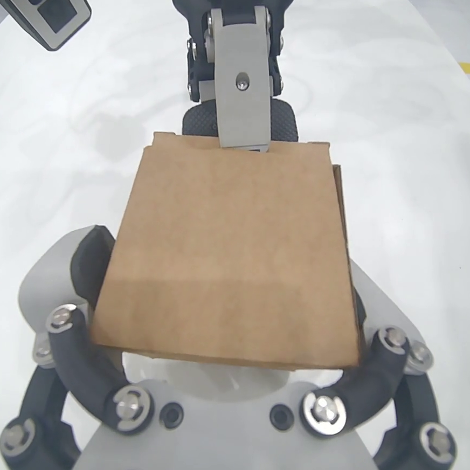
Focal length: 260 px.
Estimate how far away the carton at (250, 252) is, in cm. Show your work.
True span ≈ 8.2 cm
Opposite edges: (114, 244), (348, 258)
Span in the image = √((348 - 114)² + (258 - 244)²) = 234 px
Depth = focal length × true span / span in the image = 260 × 8.2 / 234 = 9.1 cm
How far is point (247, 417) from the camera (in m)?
0.058
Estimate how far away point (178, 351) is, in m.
0.074
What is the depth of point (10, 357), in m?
0.142
